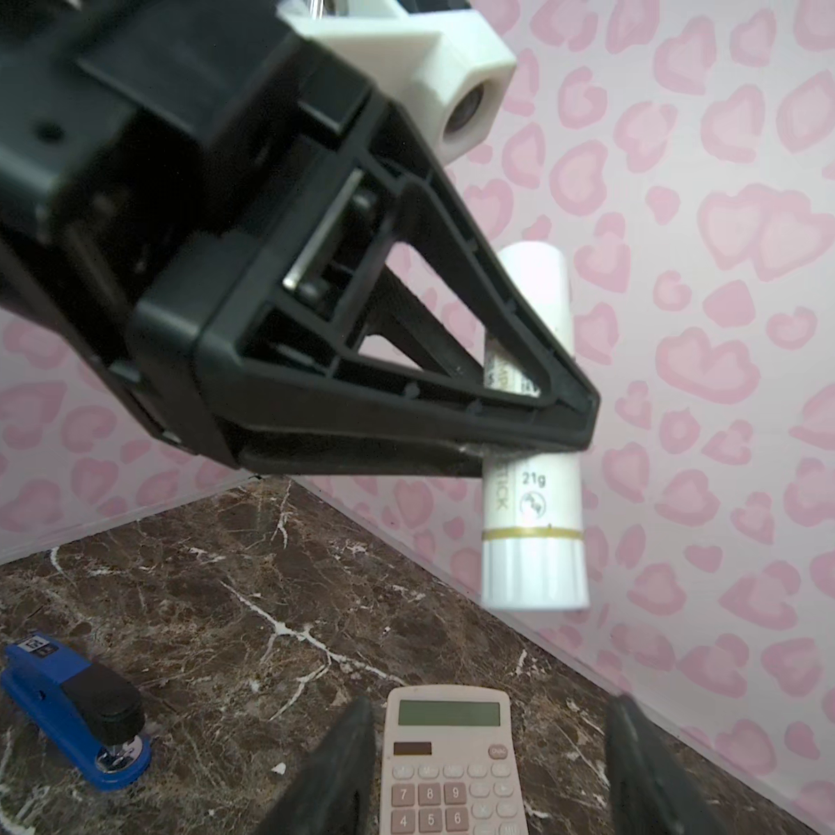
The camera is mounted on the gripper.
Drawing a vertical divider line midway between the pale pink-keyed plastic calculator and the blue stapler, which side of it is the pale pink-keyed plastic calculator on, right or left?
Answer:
right
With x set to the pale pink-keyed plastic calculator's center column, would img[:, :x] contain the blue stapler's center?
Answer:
yes
